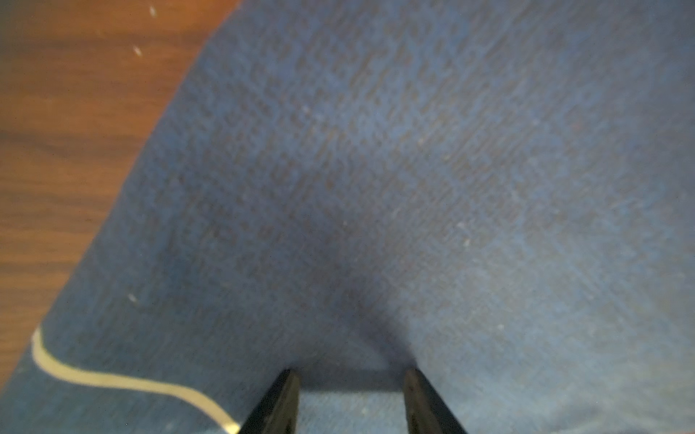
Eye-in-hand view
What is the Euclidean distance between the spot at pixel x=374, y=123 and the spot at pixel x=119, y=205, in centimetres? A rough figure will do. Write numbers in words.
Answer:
Eight centimetres
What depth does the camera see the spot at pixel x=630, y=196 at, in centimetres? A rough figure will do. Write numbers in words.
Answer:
Seven centimetres
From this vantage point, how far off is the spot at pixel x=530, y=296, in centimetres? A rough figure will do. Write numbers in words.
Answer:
Eight centimetres
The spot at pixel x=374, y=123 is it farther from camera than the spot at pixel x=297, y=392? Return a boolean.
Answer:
False
